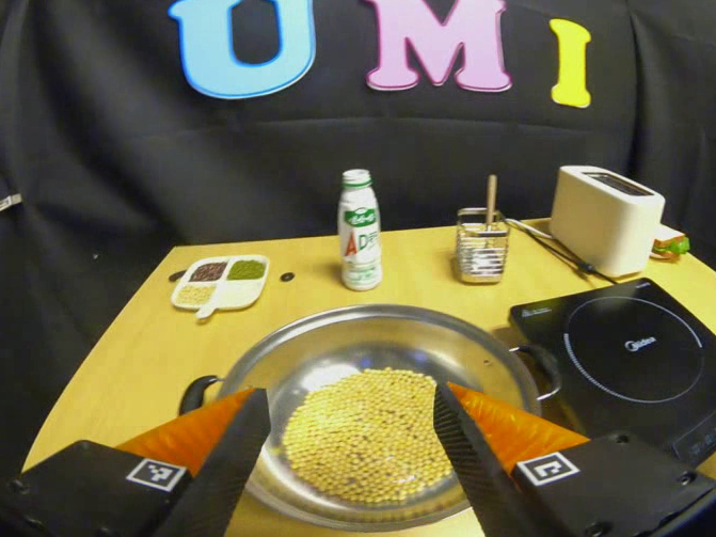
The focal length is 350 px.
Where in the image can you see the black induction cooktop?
(640, 357)

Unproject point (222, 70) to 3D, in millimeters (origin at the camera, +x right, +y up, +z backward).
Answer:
(-286, 467, -566)

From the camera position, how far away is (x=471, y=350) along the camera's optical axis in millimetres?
343

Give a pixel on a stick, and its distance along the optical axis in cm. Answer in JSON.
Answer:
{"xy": [491, 199], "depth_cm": 55.9}

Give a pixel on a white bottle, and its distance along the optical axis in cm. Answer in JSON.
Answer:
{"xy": [359, 231], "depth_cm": 49.5}

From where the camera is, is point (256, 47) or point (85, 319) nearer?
point (256, 47)

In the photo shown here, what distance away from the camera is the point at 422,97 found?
0.683 m

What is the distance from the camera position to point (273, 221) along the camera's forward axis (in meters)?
0.794

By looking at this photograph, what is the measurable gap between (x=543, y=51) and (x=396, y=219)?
657 millimetres

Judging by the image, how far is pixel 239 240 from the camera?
79.8 cm

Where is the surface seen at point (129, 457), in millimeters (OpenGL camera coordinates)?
(-66, -67, -70)

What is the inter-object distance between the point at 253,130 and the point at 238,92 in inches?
4.14

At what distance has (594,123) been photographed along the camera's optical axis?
0.743 metres

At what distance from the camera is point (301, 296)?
0.551m

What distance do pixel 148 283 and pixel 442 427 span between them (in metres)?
0.640

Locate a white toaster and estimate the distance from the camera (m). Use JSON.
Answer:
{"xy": [606, 220], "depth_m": 0.463}

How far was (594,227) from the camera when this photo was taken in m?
0.498

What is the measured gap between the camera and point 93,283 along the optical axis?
0.742 meters

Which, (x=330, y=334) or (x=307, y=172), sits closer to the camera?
(x=330, y=334)

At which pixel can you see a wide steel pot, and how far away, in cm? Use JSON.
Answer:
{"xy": [348, 346], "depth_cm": 38.5}

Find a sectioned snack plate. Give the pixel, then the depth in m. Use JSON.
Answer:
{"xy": [221, 282], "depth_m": 0.559}

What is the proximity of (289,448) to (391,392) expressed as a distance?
127 mm

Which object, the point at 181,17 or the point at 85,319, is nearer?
the point at 181,17
